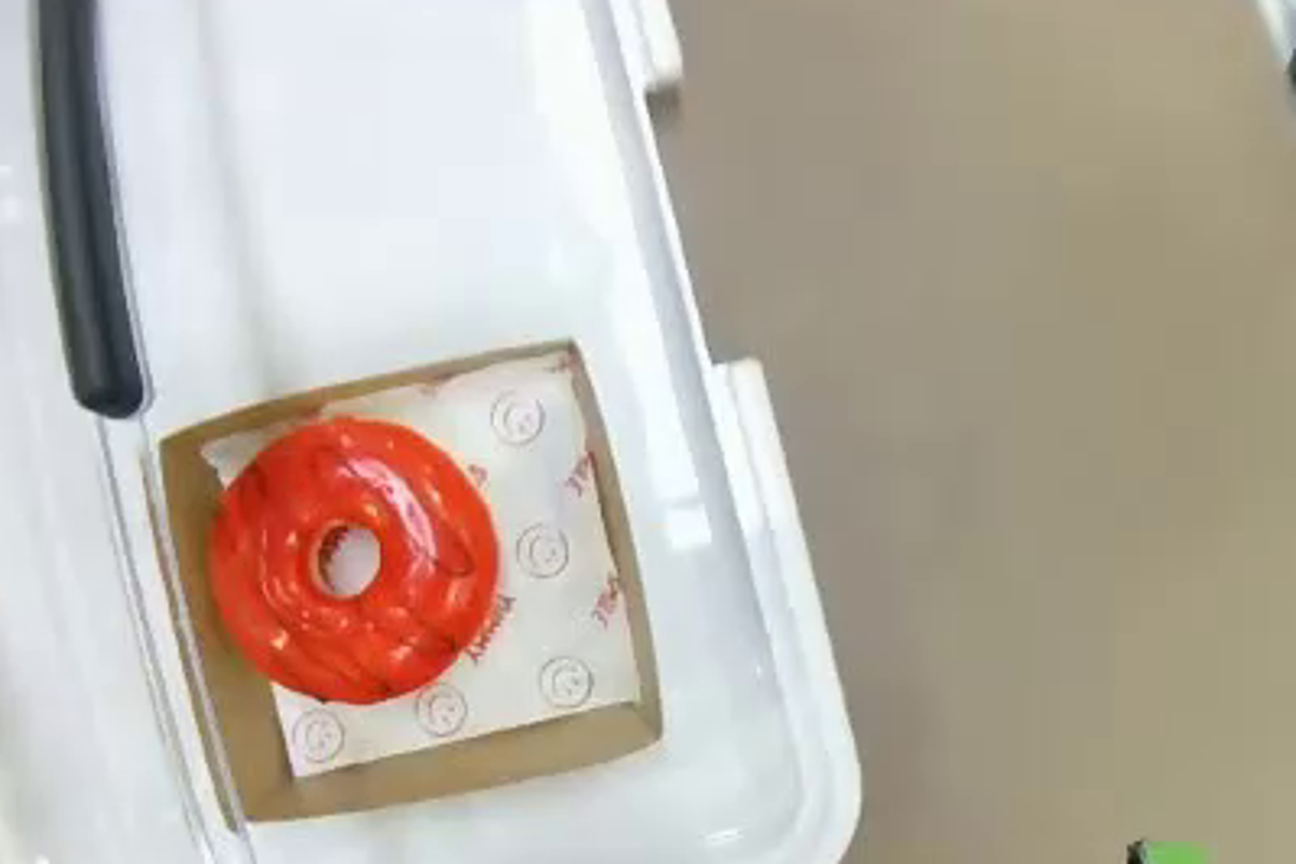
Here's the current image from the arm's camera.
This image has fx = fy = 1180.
Width across the red donut at pixel (x=342, y=472), please. A rough figure will do.
9 centimeters

Can you tell how far the red donut at pixel (x=342, y=472) is from the camera? A rough figure will do.
35 centimeters

